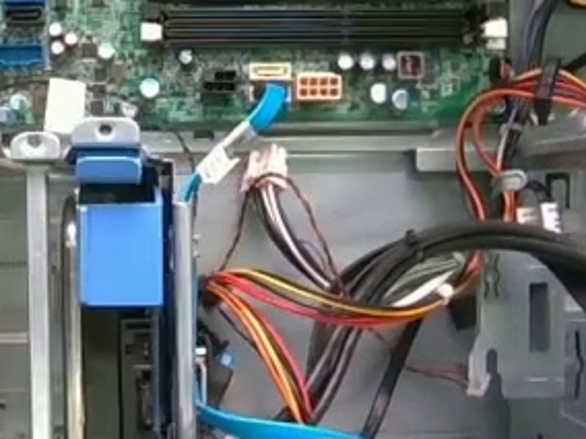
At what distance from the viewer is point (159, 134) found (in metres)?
0.347

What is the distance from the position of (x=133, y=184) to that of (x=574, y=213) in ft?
0.603

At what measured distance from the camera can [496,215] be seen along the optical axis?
0.352 m

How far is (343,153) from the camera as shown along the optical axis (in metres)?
0.367

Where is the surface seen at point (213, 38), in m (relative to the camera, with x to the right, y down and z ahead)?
(-0.033, -0.076, 0.340)

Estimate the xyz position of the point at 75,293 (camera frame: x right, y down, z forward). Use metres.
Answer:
(-0.057, 0.019, 0.208)

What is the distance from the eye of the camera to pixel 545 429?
13.66 inches

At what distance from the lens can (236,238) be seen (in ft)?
1.173

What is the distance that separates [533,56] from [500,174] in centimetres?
5.8

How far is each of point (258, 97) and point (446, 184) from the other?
9.5 cm

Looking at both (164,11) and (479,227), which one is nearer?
(479,227)

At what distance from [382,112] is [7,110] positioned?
0.159 meters

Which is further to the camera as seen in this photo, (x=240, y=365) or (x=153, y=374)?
(x=240, y=365)

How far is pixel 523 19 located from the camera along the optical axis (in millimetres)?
375

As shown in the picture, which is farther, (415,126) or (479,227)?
(415,126)

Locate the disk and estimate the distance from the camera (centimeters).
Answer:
[118, 396], 20.9 centimeters

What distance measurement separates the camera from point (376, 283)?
1.047 ft

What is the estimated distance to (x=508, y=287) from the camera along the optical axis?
0.327 meters
